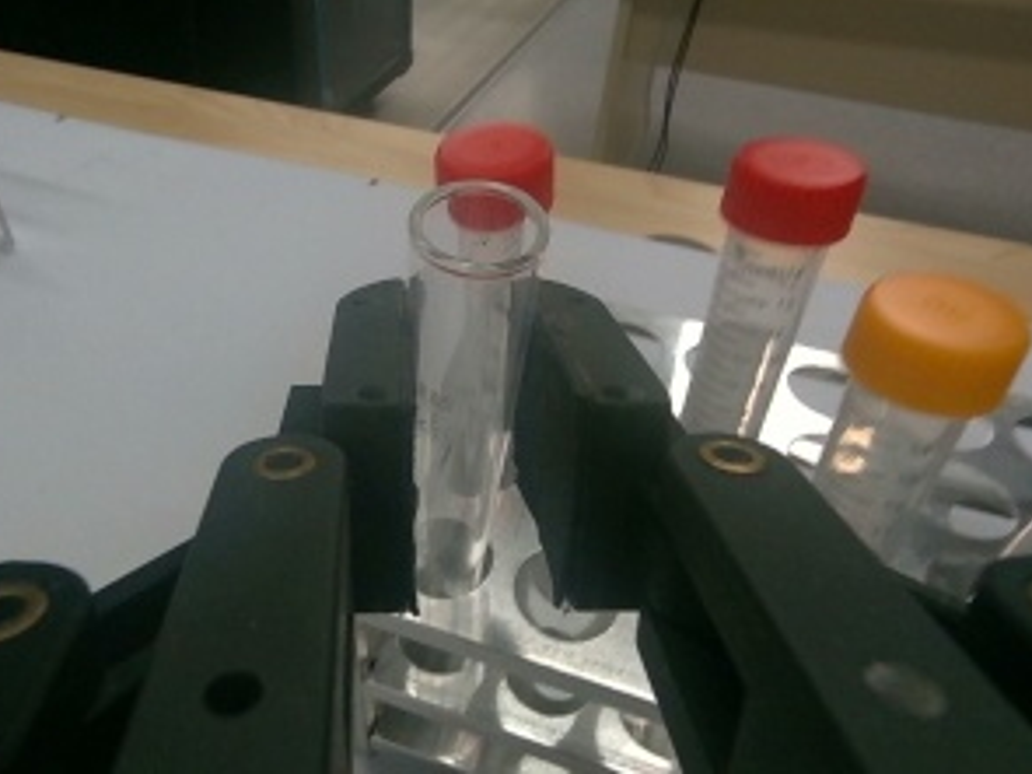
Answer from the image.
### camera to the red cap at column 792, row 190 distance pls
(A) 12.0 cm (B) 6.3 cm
A

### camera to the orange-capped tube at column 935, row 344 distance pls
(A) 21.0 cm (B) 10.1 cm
B

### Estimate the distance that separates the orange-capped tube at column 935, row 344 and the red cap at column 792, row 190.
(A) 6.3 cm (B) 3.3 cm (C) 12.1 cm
B

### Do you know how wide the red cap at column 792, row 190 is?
2.0 cm.

